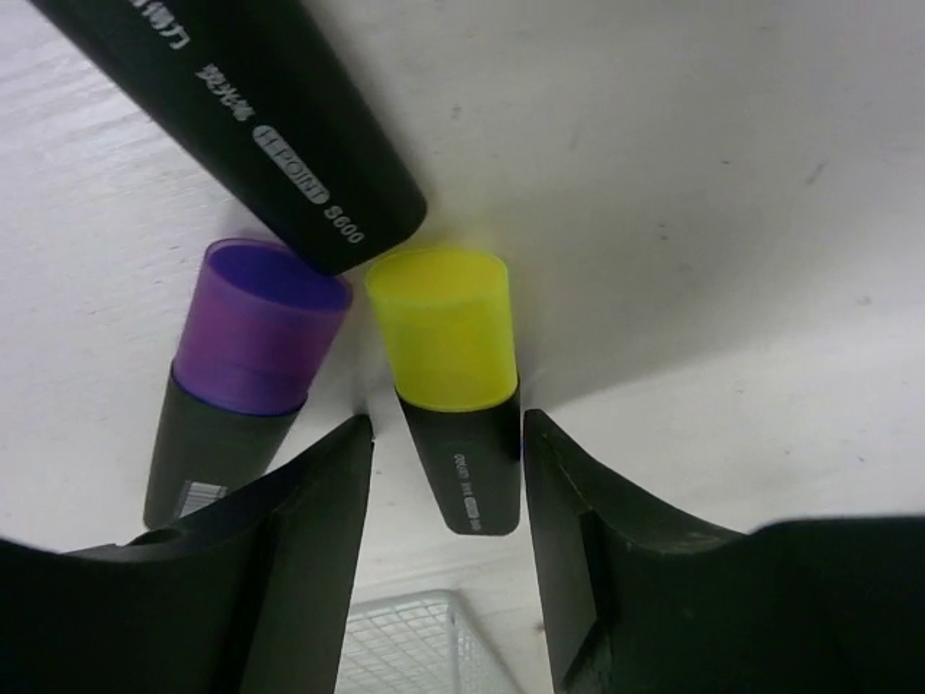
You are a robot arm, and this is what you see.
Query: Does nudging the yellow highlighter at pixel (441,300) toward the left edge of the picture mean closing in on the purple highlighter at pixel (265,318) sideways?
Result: yes
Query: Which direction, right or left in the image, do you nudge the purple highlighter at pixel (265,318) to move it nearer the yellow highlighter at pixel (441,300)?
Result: right
